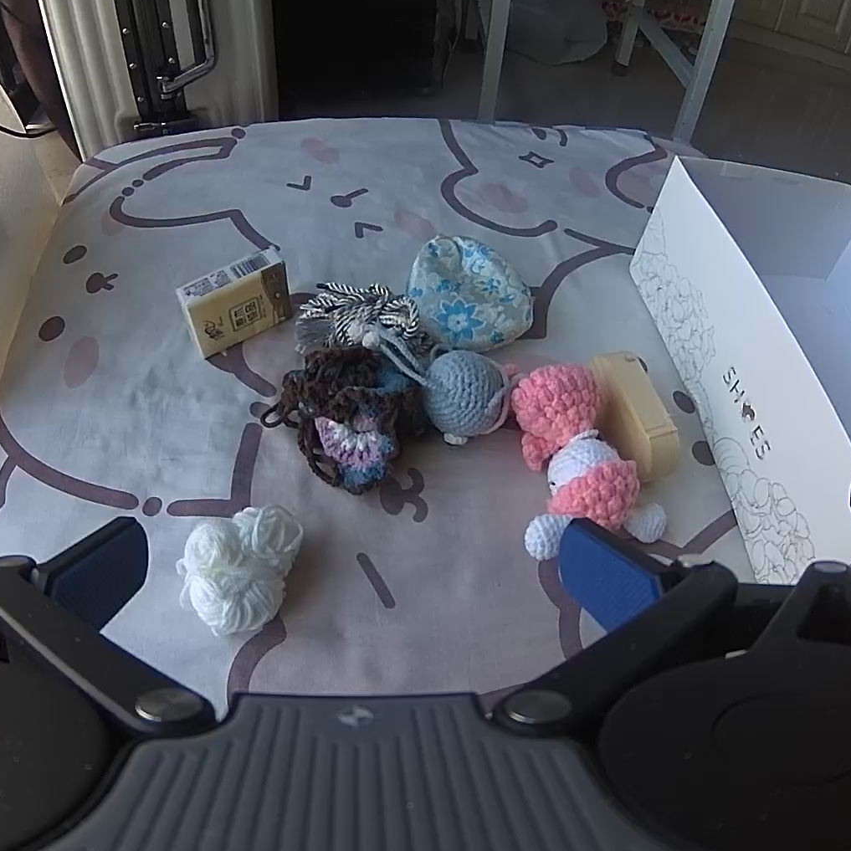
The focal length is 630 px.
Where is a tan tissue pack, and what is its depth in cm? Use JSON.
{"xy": [233, 302], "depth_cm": 41.2}
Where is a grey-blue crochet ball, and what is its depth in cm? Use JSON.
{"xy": [465, 390], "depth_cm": 35.4}
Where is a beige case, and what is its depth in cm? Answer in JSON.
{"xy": [638, 416], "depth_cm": 35.5}
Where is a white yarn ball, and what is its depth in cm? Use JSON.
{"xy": [240, 566], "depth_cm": 30.2}
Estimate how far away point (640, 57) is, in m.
1.19
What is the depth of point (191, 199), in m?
0.55
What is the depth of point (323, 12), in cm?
85.8
